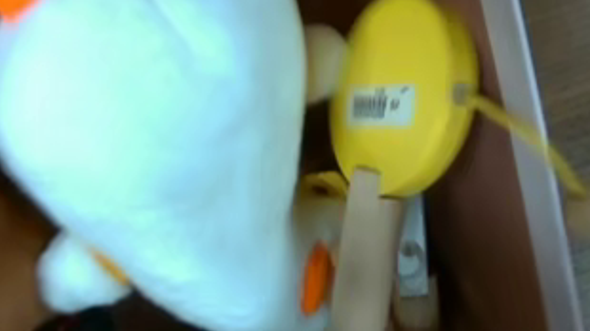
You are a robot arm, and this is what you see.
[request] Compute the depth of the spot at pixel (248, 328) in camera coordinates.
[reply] 15.7 centimeters.
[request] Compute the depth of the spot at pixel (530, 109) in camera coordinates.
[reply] 11.3 centimeters.
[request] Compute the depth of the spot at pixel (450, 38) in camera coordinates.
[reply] 12.5 centimeters.
